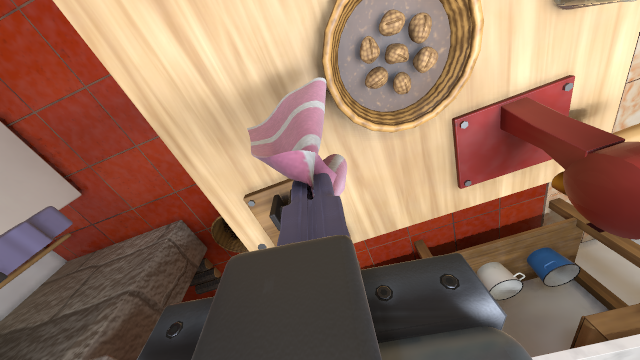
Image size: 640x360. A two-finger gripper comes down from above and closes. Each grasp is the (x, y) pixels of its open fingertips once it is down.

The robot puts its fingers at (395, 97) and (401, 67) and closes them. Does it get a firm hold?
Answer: Yes

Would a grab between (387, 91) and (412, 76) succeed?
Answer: Yes

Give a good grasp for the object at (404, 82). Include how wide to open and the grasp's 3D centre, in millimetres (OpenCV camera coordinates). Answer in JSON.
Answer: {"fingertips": [[396, 97], [401, 67]], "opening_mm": 44, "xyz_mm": [127, -156, 368]}

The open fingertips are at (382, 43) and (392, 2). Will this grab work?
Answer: Yes

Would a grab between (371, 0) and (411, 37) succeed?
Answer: No

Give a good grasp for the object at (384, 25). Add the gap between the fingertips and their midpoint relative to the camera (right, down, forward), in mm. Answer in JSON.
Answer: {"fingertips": [[377, 12], [400, 34]], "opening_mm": 46, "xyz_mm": [99, -224, 328]}

